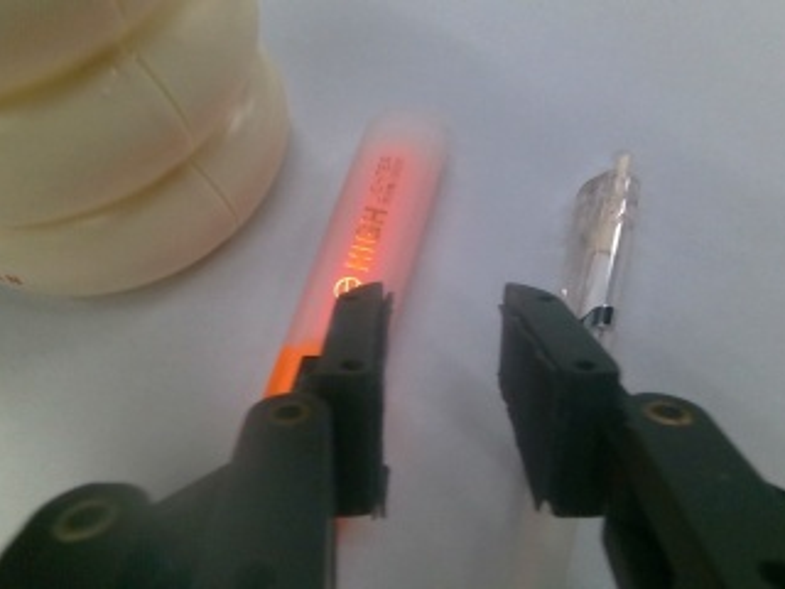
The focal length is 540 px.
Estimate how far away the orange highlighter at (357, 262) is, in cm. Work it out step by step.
Physical size ≈ 2.6 cm
Opposite edges: (319, 247), (408, 282)
Apparent size = √((408 - 319)² + (282 - 247)²) = 96 px
Distance from the camera = focal length × physical size / apparent size = 540 × 2.6 / 96 = 14.6 cm
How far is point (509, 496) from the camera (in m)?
0.12
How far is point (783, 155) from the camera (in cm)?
15.9
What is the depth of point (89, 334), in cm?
14.4
